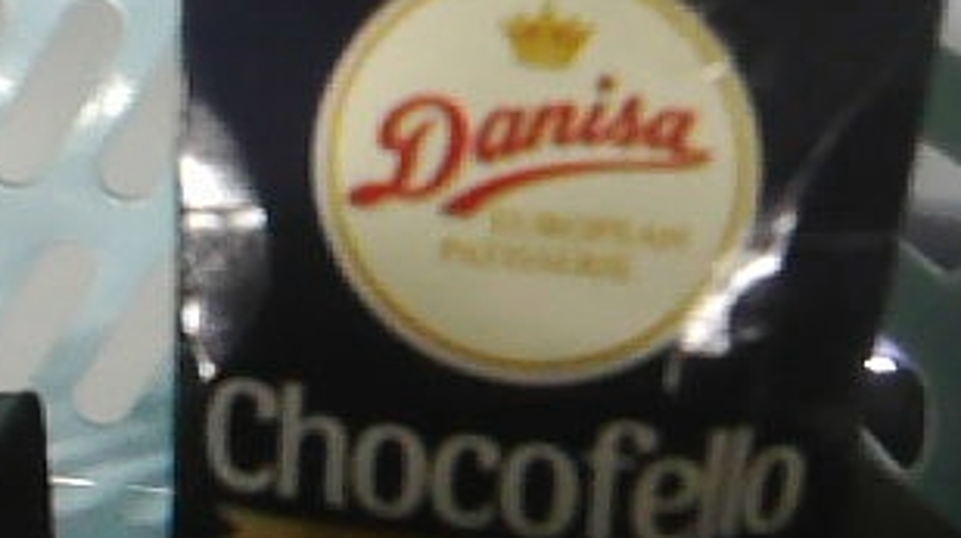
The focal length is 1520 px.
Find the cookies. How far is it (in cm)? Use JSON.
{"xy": [524, 352], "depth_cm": 8.7}
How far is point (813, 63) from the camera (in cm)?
8.2
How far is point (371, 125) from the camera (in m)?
0.085
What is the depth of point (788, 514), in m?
0.087
